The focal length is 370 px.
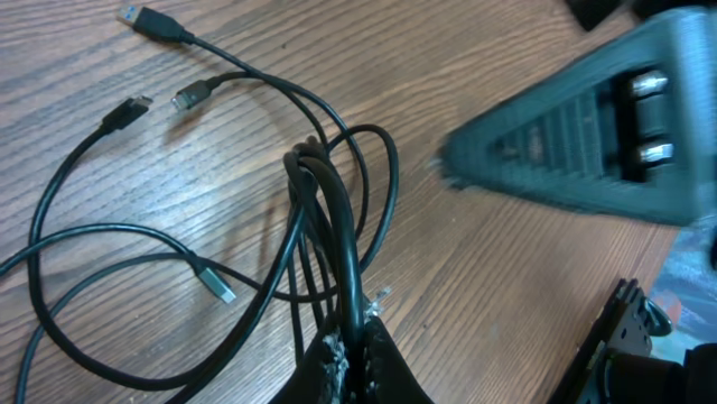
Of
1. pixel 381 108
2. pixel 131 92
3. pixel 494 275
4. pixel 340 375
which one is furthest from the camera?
pixel 494 275

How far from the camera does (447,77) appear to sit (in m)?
0.39

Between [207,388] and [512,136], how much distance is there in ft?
0.76

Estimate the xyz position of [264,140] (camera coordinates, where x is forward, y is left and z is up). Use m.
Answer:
(0.279, 0.073, 0.047)

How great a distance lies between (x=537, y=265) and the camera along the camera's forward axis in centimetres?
41.5

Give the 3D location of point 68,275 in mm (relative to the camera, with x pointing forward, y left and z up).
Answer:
(207, 167, -42)

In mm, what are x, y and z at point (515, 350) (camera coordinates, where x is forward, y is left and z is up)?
(375, -162, -154)

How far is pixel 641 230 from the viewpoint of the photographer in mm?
552

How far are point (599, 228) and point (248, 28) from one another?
49.6 cm

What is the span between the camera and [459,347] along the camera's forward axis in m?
0.34

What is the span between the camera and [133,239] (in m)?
0.23

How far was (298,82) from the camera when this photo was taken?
302 mm

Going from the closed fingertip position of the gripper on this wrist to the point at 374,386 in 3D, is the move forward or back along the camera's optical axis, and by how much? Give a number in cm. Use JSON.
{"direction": "back", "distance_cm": 3.6}

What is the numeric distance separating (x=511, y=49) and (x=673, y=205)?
0.41 metres

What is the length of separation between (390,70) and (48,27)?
258mm

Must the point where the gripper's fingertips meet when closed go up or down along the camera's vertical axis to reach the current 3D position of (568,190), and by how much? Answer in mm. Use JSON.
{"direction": "up", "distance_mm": 38}

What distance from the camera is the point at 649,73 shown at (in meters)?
0.11

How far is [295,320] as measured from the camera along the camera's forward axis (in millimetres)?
268

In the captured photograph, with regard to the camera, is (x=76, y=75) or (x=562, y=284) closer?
(x=76, y=75)

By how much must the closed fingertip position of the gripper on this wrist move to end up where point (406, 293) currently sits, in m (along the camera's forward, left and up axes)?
(0.225, -0.042, -0.046)

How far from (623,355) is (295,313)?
14.40 inches

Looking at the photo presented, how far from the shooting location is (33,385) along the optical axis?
0.630 feet

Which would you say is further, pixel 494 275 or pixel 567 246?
pixel 567 246

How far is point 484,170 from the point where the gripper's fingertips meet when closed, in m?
0.07

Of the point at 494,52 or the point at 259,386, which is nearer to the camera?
the point at 259,386

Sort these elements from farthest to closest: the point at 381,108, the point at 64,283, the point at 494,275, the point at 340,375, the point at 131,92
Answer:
the point at 494,275
the point at 381,108
the point at 131,92
the point at 64,283
the point at 340,375

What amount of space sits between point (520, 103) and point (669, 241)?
66.0cm
